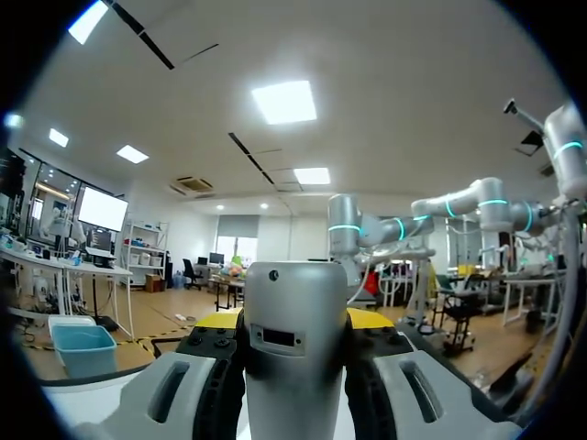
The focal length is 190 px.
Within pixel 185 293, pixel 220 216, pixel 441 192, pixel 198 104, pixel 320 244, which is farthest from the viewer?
pixel 220 216

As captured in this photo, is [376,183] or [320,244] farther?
[320,244]

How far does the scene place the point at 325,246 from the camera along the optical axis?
5.233 meters

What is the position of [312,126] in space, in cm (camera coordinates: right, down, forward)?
(17.7, -125.1, 219.5)

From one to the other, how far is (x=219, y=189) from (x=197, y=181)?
2.013ft

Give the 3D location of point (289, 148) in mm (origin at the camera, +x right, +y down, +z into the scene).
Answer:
(-127, -1155, 2675)

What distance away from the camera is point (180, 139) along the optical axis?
229.4cm

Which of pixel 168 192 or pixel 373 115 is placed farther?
pixel 168 192

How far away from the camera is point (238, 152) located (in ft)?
9.120

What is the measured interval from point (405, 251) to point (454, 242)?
428.5 centimetres

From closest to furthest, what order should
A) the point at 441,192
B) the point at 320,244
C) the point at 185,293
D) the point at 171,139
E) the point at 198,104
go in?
the point at 198,104 → the point at 171,139 → the point at 441,192 → the point at 185,293 → the point at 320,244

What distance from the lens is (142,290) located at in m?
3.093

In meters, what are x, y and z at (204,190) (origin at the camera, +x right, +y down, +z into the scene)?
(-2.288, -0.897, 4.282)

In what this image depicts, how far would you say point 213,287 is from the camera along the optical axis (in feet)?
16.503

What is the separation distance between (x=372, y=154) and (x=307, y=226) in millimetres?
3101

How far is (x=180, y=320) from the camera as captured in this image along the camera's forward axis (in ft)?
7.303

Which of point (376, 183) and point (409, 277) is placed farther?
point (409, 277)

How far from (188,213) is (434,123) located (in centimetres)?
609.6

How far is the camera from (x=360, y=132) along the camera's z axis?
7.185ft

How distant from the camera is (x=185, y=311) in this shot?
2.699 metres

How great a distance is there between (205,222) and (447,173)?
6.591 meters

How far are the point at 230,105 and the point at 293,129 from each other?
859 millimetres

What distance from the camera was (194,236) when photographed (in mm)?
5370
